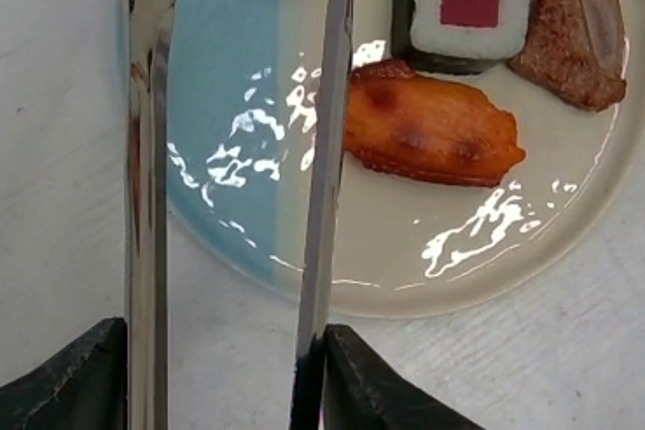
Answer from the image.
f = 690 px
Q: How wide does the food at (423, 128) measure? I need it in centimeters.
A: 3.6 cm
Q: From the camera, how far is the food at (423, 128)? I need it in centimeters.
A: 24.3 cm
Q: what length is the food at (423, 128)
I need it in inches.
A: 2.5 in
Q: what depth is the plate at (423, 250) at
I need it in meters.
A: 0.267 m
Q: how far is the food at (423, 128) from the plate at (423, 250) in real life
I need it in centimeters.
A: 5.0 cm
